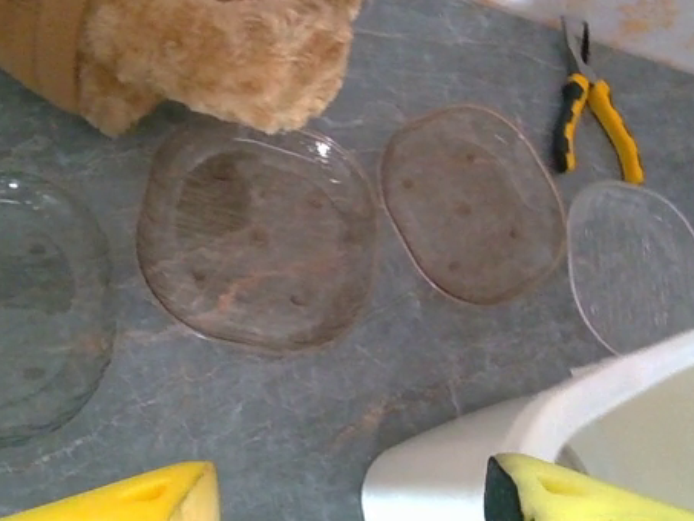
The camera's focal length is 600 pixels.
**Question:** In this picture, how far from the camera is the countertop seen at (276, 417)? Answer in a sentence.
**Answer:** From the viewpoint of this photo, the countertop seen at (276, 417) is 34.4 centimeters away.

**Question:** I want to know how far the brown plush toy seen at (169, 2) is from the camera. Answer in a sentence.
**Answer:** The depth at the brown plush toy seen at (169, 2) is 27.3 centimeters.

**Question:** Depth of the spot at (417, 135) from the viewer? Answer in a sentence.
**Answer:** From the lens, the spot at (417, 135) is about 44.0 centimeters away.

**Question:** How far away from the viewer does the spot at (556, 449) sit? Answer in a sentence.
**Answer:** The distance between the lens and the spot at (556, 449) is 19.9 centimeters.

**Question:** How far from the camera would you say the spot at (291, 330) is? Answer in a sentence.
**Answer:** The spot at (291, 330) lies at roughly 36.2 centimeters from the camera.

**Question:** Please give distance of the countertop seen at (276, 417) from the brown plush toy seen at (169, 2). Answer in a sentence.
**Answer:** distance from the countertop seen at (276, 417) to the brown plush toy seen at (169, 2) is roughly 22.3 centimeters

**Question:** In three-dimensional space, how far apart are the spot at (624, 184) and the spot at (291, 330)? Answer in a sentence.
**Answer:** A straight line from the spot at (624, 184) to the spot at (291, 330) would be 31.2 centimeters long.

